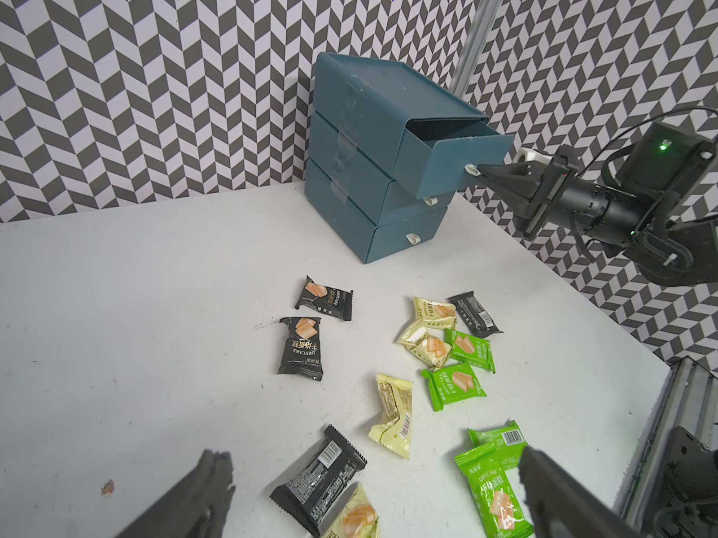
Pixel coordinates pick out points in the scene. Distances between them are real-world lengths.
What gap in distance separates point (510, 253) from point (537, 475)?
68.5cm

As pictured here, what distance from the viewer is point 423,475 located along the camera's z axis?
325 mm

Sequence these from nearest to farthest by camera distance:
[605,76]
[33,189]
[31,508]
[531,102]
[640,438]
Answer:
[31,508]
[33,189]
[640,438]
[605,76]
[531,102]

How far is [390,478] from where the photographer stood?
0.315m

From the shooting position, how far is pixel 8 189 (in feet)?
1.259

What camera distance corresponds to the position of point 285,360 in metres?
0.358

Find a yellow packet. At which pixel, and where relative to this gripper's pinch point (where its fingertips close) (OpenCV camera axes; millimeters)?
(354, 514), offset (-4, 165, 184)

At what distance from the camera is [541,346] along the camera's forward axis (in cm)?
51.1

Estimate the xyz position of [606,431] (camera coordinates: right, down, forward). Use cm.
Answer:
(35.6, 22.0, 42.8)

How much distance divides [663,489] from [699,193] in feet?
1.534

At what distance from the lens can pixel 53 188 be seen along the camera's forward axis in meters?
0.411

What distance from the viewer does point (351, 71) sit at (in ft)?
1.475

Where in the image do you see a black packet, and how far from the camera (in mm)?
(318, 480), 282 mm

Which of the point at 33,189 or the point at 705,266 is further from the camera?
the point at 33,189

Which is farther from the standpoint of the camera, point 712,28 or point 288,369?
point 712,28

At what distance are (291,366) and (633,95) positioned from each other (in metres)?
0.736

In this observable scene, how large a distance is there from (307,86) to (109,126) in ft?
1.024

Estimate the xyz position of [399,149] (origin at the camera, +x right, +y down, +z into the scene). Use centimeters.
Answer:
(5.3, -14.5, 40.3)

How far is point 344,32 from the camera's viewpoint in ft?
1.789
